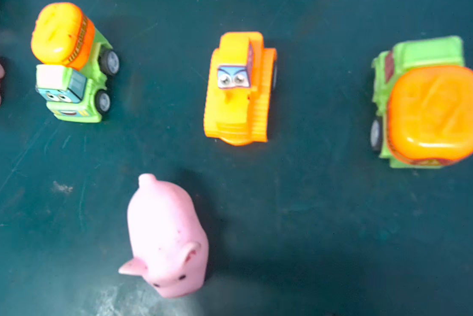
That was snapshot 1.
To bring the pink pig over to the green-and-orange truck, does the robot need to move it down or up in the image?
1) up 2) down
1
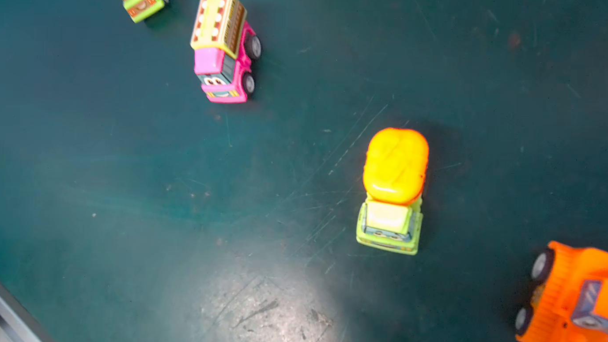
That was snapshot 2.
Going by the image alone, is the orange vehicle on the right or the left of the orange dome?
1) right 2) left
1
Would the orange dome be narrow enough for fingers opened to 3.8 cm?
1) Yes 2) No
1
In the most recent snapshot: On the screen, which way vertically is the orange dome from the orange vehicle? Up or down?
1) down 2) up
2
